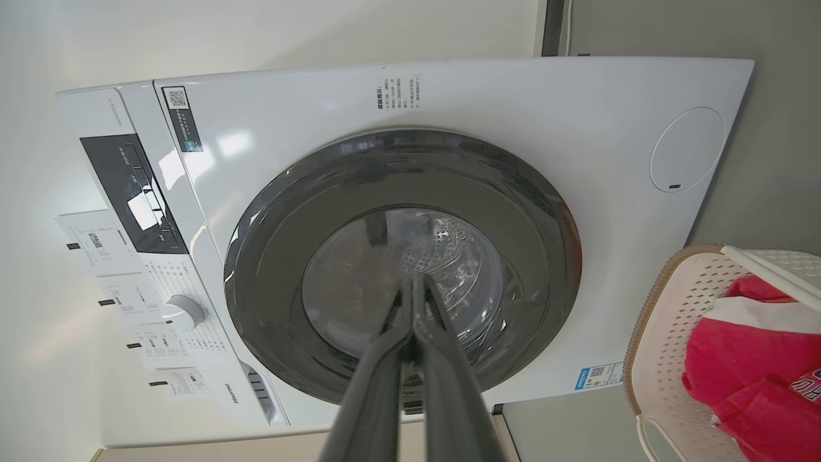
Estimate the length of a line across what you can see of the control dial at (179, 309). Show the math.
Actual span ≈ 5.2 cm
Endpoints: (167, 300), (198, 324)
Span in the image = √((198 − 167)² + (324 − 300)²) = 39 px
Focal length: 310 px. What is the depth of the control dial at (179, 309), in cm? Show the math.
Distance from the camera = focal length × actual span ÷ span in the image = 310 × 5.2 ÷ 39 = 41.3 cm
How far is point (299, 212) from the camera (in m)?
0.32
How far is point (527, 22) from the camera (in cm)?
53.7
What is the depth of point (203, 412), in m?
1.08
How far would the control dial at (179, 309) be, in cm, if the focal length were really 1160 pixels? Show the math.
Distance from the camera = focal length × actual span ÷ span in the image = 1160 × 5.2 ÷ 39 = 154.7 cm
